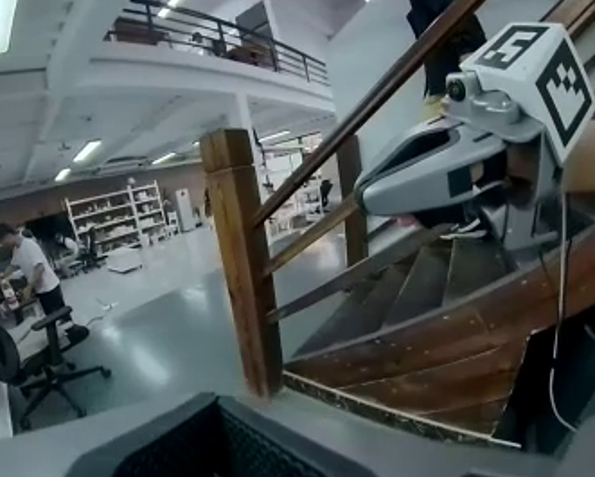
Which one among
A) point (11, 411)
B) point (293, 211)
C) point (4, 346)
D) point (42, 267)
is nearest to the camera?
point (4, 346)

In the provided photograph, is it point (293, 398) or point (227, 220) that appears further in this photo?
point (293, 398)

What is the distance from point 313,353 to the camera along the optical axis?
1.280 meters

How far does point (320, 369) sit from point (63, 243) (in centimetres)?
573.5

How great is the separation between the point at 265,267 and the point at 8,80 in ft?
9.022

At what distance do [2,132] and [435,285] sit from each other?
4780 millimetres

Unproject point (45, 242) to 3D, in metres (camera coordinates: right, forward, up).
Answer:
(-5.025, 3.964, 0.054)

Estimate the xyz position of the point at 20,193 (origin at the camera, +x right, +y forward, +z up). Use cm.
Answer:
(-551.4, 368.3, 113.8)

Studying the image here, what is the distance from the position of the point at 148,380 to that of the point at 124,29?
3.818 metres

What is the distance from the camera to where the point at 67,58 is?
141.0 cm

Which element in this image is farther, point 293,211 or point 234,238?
point 293,211

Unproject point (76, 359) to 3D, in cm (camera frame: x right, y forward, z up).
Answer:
(-173.0, 155.4, -97.4)

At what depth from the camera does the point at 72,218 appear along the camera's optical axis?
423.1 centimetres

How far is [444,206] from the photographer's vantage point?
0.647ft

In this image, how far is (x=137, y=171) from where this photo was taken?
497.6cm

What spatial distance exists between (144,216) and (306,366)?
5.088 meters

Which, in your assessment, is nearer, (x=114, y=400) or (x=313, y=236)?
(x=313, y=236)

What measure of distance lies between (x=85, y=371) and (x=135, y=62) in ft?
9.894

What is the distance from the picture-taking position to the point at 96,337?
1.902 meters

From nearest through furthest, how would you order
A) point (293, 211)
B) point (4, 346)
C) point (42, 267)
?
point (4, 346), point (42, 267), point (293, 211)

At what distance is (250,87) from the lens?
392.4 centimetres

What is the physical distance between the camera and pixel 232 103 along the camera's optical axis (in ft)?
12.265

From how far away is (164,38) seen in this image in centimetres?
281.5
